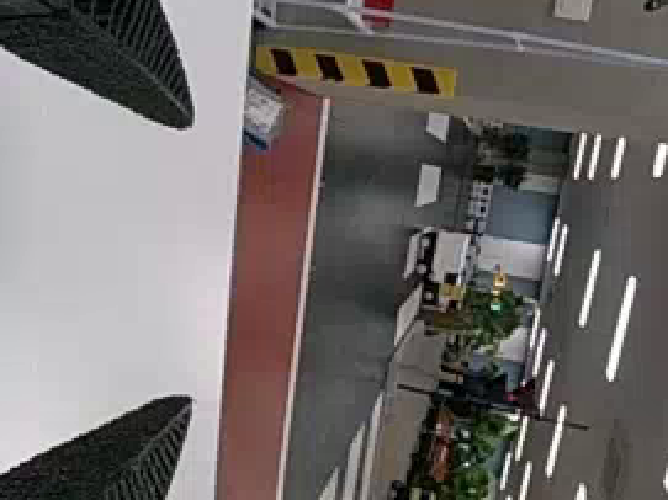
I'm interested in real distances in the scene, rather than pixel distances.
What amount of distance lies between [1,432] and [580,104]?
1.928 m

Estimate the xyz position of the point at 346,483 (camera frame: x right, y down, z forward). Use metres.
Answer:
(0.129, 2.309, 5.228)

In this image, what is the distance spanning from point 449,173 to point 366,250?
4.821 m

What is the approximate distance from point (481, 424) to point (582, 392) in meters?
3.824

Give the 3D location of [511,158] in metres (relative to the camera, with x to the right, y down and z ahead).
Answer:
(4.082, -2.102, 11.900)

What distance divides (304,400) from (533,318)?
30.403ft

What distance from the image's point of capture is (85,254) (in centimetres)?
35.1

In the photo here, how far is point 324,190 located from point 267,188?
0.797 meters

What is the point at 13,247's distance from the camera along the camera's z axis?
0.302 metres

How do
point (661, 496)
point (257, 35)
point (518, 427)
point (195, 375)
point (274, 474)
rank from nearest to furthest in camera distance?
point (195, 375)
point (257, 35)
point (274, 474)
point (661, 496)
point (518, 427)

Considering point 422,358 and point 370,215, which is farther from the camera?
point 422,358

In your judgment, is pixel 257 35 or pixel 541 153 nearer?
pixel 257 35

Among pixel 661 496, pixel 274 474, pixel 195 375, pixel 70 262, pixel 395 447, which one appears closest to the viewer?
pixel 70 262

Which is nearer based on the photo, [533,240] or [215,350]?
[215,350]

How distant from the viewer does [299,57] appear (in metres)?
2.110

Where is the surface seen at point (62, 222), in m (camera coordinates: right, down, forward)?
(-0.155, -0.015, 0.330)

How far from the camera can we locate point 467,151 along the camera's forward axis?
10273 mm

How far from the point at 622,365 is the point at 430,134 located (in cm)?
354.3

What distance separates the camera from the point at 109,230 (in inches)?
14.51

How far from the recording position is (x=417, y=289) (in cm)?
793.8

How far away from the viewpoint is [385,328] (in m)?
6.003

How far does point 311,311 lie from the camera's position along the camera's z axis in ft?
11.130

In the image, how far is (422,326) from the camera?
8.471m
